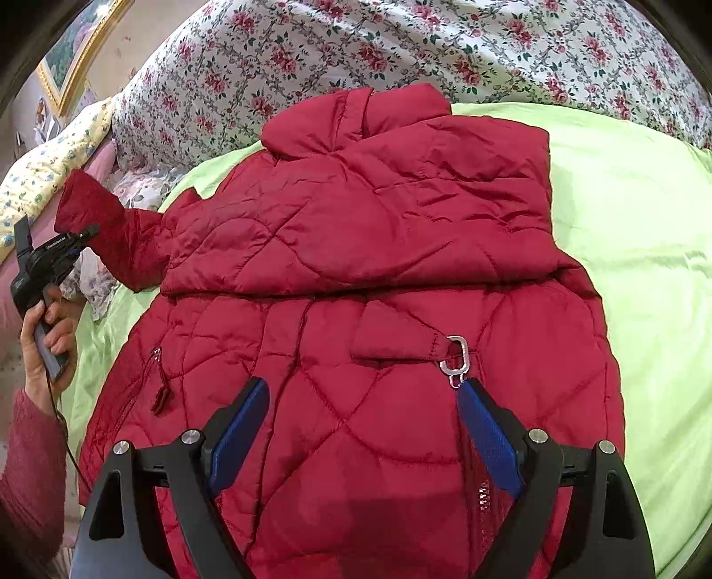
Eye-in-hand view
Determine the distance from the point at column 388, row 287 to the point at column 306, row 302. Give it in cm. 6.5cm
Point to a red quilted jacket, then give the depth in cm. column 365, row 285, 18.4cm
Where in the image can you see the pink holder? I don't see the pink holder anywhere in the frame.
